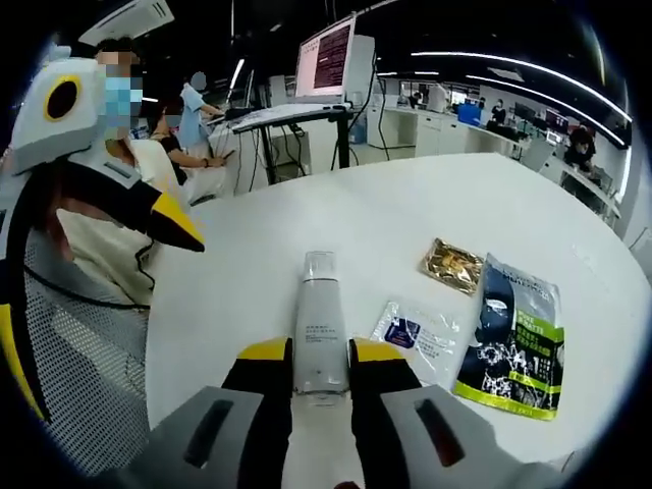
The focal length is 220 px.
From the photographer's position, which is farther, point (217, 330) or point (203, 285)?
point (203, 285)

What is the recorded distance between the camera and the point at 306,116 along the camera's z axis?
41.2 cm

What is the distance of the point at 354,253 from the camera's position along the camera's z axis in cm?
22.4

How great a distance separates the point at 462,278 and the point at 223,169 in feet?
4.944

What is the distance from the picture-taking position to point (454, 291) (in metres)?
0.169

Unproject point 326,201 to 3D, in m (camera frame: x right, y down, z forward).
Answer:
(0.005, -0.066, 0.321)

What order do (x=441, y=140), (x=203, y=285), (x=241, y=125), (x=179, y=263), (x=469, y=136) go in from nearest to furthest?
(x=203, y=285)
(x=179, y=263)
(x=241, y=125)
(x=469, y=136)
(x=441, y=140)

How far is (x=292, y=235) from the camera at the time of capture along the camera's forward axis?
0.257 m

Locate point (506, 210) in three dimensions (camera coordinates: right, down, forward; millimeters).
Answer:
(325, -62, 275)

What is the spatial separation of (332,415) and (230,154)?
160.7 cm

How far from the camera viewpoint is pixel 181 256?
0.243m

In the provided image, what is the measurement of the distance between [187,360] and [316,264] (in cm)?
13.8

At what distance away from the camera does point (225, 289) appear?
19.5 cm

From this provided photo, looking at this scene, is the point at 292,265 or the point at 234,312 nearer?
the point at 234,312

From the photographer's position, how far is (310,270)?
16.7cm

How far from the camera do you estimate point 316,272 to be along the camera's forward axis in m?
0.163

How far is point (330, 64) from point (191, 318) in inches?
22.98

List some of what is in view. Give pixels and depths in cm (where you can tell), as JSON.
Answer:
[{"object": "gold packet", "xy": [453, 264], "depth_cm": 19.3}, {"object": "white table", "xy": [428, 219], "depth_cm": 26.4}, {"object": "small clear sachet", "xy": [421, 336]}, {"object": "white bottle", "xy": [318, 321], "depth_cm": 11.7}, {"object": "dark green pouch", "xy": [511, 338]}]
